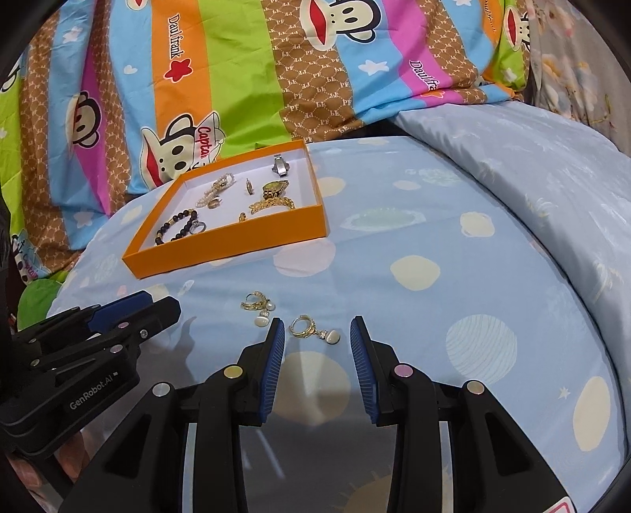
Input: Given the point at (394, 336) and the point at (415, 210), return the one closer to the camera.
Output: Of the point at (394, 336) and the point at (415, 210), nearest the camera position is the point at (394, 336).
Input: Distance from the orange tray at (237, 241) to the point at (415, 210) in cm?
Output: As the crow flies, the point at (415, 210) to the orange tray at (237, 241) is 16.1 cm.
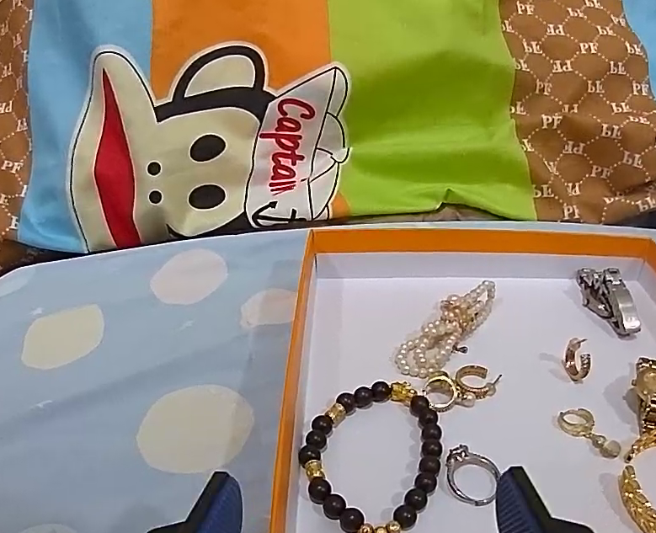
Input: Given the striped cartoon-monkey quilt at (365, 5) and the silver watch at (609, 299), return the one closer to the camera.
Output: Of the striped cartoon-monkey quilt at (365, 5) and the silver watch at (609, 299), nearest the camera position is the silver watch.
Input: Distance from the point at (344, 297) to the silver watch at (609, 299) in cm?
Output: As the crow flies, the silver watch at (609, 299) to the point at (344, 297) is 14.2 cm.
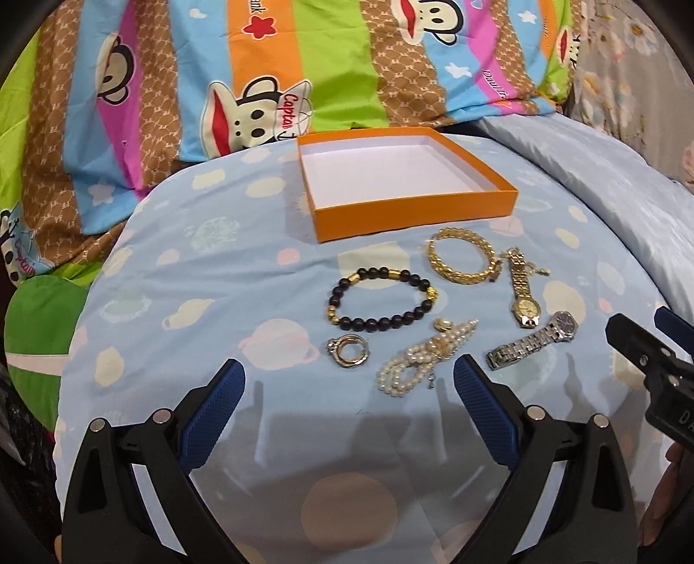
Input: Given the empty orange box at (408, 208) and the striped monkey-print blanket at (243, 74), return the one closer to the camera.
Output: Of the empty orange box at (408, 208) and the striped monkey-print blanket at (243, 74), nearest the camera position is the empty orange box.
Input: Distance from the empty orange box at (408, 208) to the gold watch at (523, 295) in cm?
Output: As the crow flies, the gold watch at (523, 295) to the empty orange box at (408, 208) is 11.7 cm.
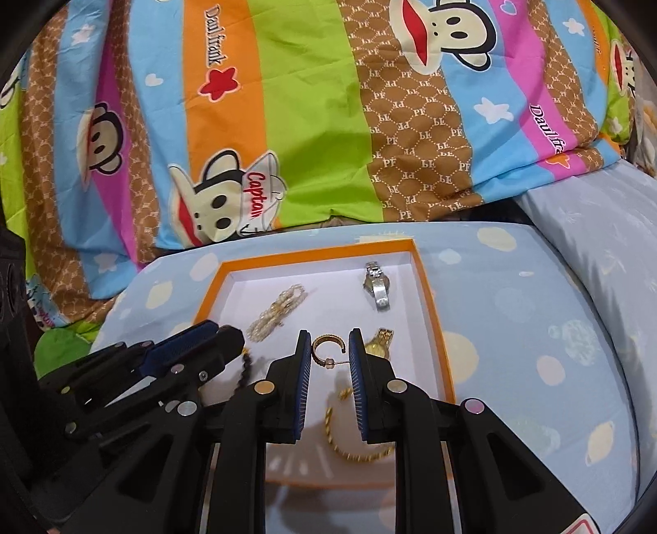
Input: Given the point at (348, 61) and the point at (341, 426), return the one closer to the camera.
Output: Of the point at (348, 61) and the point at (341, 426), nearest the camera position is the point at (341, 426).
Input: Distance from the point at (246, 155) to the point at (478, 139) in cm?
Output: As the crow flies, the point at (478, 139) to the point at (246, 155) is 33.3 cm.
